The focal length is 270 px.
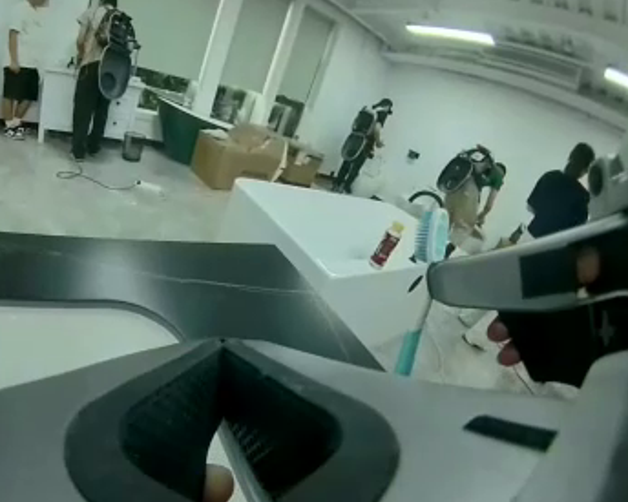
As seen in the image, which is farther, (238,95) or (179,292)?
(238,95)

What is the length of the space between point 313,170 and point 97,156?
2630 millimetres

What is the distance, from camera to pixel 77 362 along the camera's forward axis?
0.486 ft

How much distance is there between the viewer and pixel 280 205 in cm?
127.4

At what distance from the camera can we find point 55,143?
67.44 inches

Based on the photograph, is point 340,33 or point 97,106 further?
point 340,33

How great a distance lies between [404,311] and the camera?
1518 millimetres

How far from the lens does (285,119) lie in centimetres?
403.5

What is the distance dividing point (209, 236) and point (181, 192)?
669mm

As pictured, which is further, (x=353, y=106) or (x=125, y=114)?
(x=353, y=106)

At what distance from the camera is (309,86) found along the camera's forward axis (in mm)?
3912

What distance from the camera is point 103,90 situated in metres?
1.472

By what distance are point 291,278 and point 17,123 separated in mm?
3197

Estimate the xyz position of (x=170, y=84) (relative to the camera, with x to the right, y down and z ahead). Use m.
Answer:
(-1.650, -2.054, 2.665)

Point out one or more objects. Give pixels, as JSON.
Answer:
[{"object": "toothbrush", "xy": [418, 324]}]

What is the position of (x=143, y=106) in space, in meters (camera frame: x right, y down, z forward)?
(-1.985, -1.760, 2.594)

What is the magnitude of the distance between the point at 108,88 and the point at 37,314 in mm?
2330

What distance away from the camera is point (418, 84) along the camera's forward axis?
14.122ft
